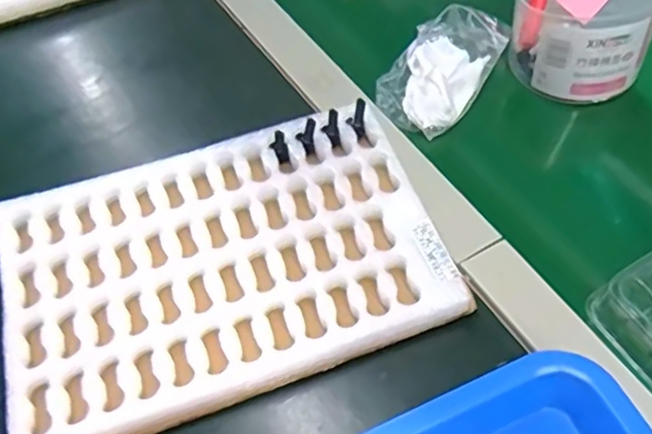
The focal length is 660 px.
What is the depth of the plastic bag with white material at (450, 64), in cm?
54.0
